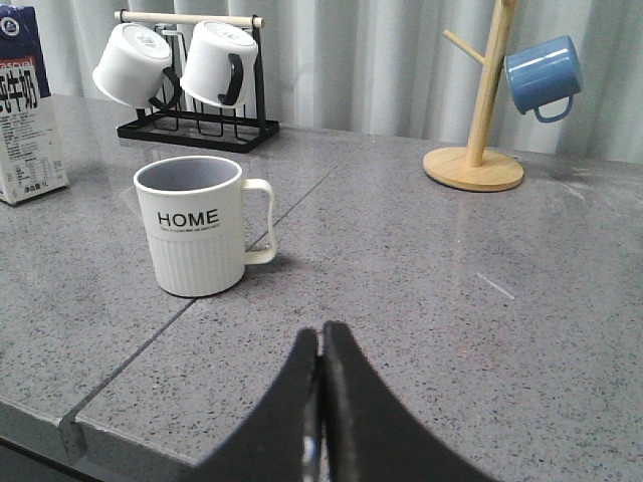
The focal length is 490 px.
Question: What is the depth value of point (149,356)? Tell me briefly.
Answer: I'd estimate 34.5 centimetres.

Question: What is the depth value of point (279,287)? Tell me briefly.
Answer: I'd estimate 42.2 centimetres.

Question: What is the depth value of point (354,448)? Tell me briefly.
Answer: I'd estimate 6.8 centimetres.

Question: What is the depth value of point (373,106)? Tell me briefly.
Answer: I'd estimate 80.5 centimetres.

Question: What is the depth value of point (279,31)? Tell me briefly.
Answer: I'd estimate 81.3 centimetres.

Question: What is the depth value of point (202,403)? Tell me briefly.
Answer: I'd estimate 30.9 centimetres.

